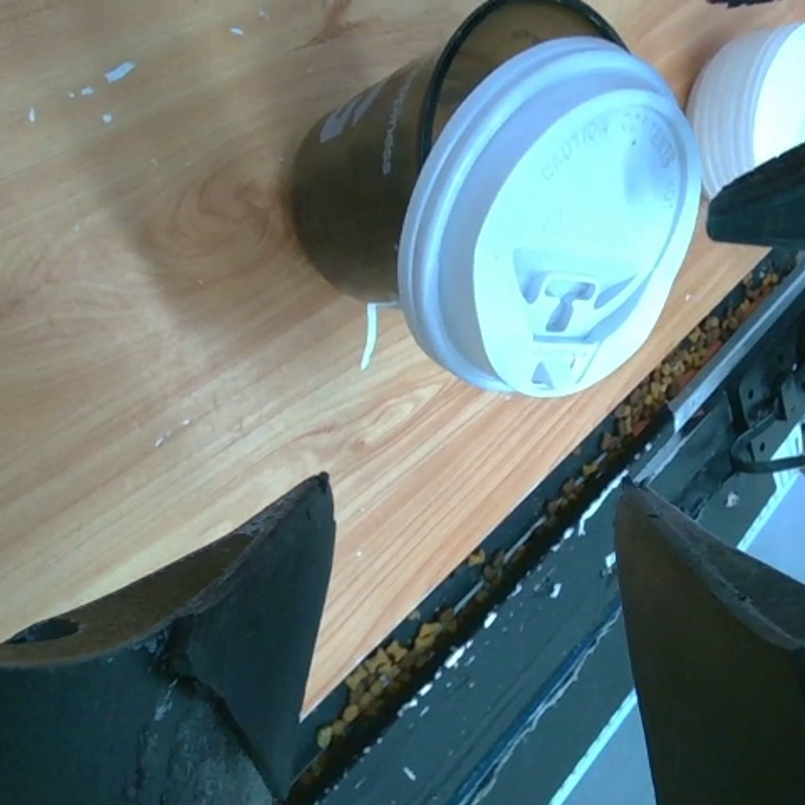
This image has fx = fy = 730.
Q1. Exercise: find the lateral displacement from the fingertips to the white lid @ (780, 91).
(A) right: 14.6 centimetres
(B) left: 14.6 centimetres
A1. A

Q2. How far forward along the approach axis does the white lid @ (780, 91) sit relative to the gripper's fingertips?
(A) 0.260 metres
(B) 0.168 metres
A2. A

